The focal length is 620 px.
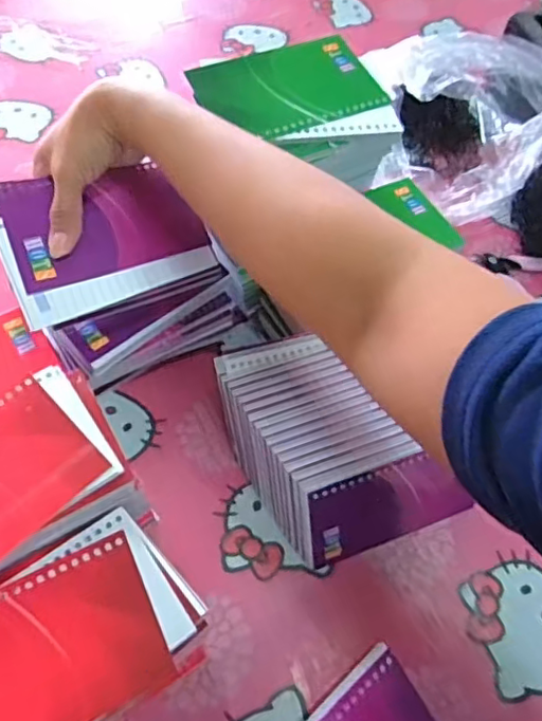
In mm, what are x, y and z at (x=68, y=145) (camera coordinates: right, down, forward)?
(-132, -140, 393)

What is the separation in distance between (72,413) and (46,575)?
88 millimetres

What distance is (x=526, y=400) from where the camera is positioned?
227mm

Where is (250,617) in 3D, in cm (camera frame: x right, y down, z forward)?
(-1.4, 17.0, 43.3)

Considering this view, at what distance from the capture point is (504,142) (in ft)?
1.896

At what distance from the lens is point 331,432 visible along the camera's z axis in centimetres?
42.4

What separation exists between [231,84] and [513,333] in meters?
0.283

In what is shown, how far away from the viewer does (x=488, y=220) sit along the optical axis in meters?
0.633

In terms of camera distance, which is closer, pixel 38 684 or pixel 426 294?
pixel 426 294

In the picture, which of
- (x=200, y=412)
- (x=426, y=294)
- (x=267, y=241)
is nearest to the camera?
(x=426, y=294)

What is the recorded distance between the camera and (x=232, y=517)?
1.522 feet

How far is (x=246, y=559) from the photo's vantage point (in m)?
0.449

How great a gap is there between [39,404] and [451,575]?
0.998ft

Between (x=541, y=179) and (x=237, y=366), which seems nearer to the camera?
(x=237, y=366)

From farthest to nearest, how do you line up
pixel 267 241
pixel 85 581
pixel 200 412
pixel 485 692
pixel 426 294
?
1. pixel 200 412
2. pixel 485 692
3. pixel 85 581
4. pixel 267 241
5. pixel 426 294

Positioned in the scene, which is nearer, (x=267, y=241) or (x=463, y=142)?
(x=267, y=241)

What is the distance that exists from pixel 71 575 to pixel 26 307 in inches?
6.55

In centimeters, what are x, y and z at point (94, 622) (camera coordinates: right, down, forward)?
(-9.5, 13.9, 34.8)

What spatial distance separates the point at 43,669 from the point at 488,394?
0.882ft

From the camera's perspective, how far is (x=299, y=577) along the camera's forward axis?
1.461 feet

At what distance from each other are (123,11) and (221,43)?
5.52 inches

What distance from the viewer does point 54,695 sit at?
337 millimetres

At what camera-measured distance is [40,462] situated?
1.159 feet
